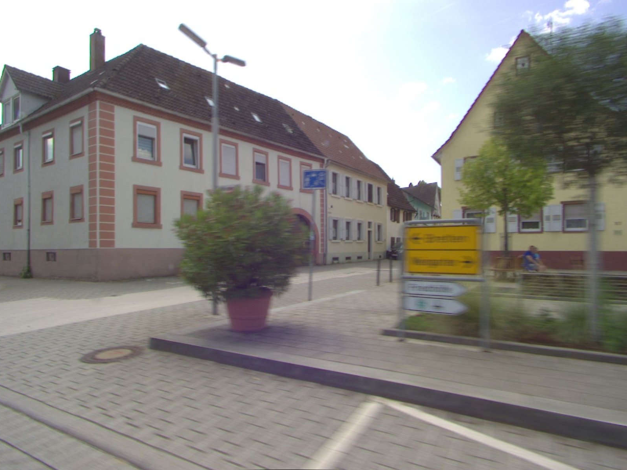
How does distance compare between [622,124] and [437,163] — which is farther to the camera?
[437,163]

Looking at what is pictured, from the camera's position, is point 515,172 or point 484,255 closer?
point 484,255

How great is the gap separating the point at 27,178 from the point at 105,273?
7.73m

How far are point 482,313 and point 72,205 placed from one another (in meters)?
16.3

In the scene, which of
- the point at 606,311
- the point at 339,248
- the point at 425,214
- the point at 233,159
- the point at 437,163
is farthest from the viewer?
the point at 425,214

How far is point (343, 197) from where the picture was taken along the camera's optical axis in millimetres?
28453

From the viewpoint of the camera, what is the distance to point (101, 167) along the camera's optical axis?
48.0ft

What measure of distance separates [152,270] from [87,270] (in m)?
2.49

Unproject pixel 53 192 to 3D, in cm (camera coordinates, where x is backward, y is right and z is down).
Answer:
(-1649, -1158, -182)

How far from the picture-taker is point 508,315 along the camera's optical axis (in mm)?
5436

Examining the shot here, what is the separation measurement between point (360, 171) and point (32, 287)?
76.2 feet

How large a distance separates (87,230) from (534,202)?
668 inches

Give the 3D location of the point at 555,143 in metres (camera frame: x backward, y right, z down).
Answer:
(-6.11, 3.67, -1.34)

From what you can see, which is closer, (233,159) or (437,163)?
(233,159)

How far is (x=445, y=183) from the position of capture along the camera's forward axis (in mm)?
24081

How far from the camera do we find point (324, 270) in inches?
854

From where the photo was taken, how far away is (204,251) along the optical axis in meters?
5.04

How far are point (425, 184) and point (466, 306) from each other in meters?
70.1

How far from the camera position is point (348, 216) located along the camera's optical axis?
2907 cm

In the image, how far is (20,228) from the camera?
18158 millimetres

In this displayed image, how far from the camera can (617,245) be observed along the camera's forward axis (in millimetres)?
20112

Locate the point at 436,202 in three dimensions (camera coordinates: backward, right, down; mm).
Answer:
(-69779, 21657, -5502)

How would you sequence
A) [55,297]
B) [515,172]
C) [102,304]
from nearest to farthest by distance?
[102,304] < [55,297] < [515,172]
